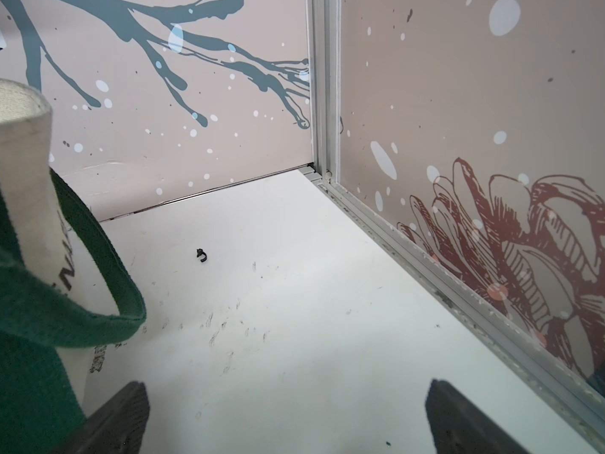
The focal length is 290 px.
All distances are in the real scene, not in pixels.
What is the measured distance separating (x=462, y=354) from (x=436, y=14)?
0.28m

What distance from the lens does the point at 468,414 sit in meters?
0.08

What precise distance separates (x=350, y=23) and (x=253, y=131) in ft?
0.66

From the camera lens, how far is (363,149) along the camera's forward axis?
17.52 inches

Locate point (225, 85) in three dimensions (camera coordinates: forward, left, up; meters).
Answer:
(0.434, 0.119, 0.200)

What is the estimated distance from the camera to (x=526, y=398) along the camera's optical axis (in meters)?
0.20

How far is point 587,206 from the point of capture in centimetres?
21.3

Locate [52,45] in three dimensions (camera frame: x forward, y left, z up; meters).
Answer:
(0.337, 0.306, 0.206)

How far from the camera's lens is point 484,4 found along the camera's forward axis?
0.773ft

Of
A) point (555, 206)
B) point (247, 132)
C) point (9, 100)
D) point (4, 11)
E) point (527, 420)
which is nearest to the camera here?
point (9, 100)

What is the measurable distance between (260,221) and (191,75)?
227mm

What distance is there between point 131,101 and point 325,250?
0.34m

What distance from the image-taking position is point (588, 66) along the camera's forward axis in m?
0.19

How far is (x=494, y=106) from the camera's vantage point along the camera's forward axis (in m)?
0.25

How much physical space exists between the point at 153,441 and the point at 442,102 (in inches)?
14.26

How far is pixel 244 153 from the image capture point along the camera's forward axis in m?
0.49

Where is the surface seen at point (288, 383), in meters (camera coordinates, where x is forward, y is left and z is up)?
(0.210, 0.011, -0.108)

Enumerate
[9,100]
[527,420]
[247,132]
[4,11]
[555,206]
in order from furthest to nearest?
[247,132] → [4,11] → [555,206] → [527,420] → [9,100]

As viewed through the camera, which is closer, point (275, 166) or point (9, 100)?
point (9, 100)

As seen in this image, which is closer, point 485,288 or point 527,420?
point 527,420

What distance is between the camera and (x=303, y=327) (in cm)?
24.8

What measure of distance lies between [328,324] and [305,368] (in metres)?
0.04

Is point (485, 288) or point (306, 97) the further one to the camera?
point (306, 97)
